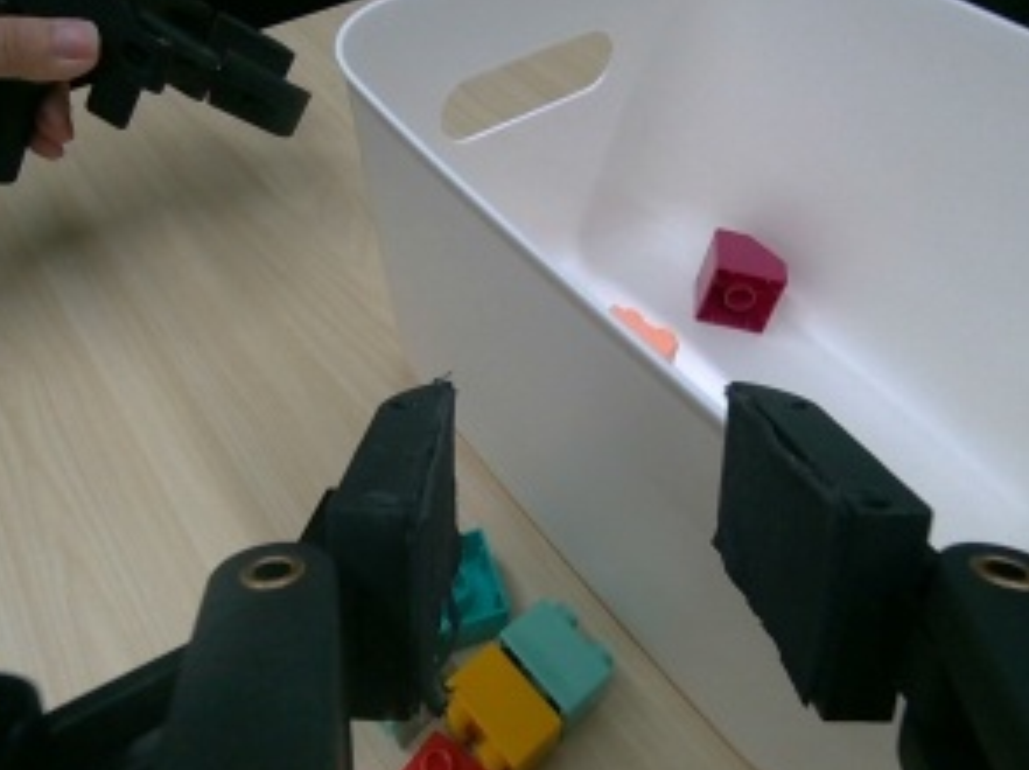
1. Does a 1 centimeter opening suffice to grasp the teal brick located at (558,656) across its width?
no
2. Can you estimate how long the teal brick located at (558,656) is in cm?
3.1
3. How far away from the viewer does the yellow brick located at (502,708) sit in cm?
21.9
